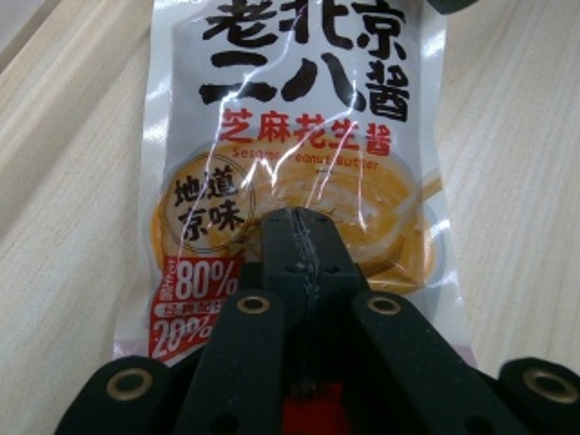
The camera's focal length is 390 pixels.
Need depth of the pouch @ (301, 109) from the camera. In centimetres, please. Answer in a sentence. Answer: The pouch @ (301, 109) sits about 10.3 cm away.
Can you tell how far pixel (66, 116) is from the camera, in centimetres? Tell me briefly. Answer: 11.3 cm, roughly.
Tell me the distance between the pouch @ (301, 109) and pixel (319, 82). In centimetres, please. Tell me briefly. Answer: Around 0.9 cm, point to point.
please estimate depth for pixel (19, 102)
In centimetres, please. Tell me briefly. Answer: Depth: 11.2 cm.
